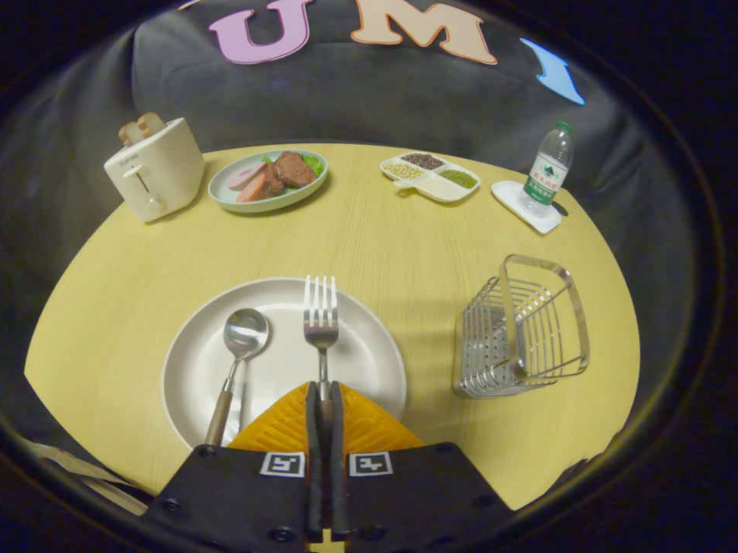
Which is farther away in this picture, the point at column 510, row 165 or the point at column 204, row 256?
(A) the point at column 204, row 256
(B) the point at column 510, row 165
(B)
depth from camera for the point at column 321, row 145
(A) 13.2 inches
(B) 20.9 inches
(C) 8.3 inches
(B)
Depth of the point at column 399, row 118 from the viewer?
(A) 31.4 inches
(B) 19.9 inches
(B)
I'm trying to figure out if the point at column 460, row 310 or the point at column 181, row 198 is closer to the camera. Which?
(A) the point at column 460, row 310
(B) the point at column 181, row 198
(A)
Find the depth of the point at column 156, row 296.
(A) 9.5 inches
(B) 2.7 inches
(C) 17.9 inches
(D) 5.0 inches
(A)
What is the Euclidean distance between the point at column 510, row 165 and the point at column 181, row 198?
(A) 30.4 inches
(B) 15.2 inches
(A)
